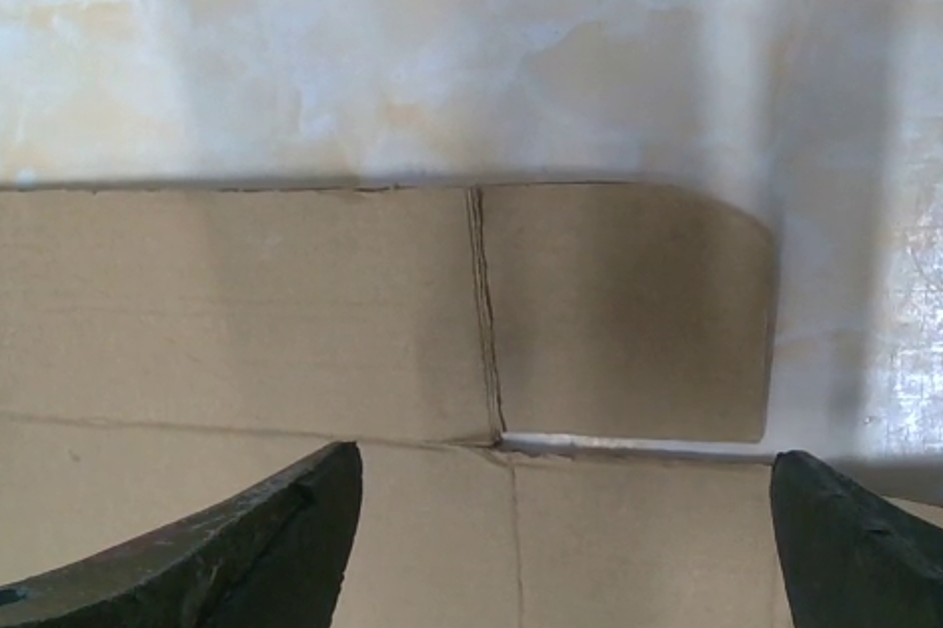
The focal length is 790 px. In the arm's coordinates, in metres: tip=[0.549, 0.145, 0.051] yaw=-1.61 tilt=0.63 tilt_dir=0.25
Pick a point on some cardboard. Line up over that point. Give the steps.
Cardboard: at (151, 347)
Spot straight below the gripper: (584, 425)
Gap right in the picture ≈ -0.109 m
Gap up in the picture ≈ 0.012 m
Picture right, in the arm's axes = (cos(yaw), sin(yaw)) = (cos(-1.61), sin(-1.61)) = (-0.039, -0.999)
Picture up, in the arm's axes = (-sin(yaw), cos(yaw)) = (0.999, -0.039)
Move = gap right × picture right + gap up × picture up = -0.109 × (-0.039, -0.999) + 0.012 × (0.999, -0.039) = (0.016, 0.108) m
Goal = tip + move = (0.549, 0.145) + (0.016, 0.108) = (0.565, 0.253) m
Length of the move = √(0.016² + 0.108²) = 0.109 m
Lined up before the move (within 0.02 m)? 0.109 ≥ 0.02, so no
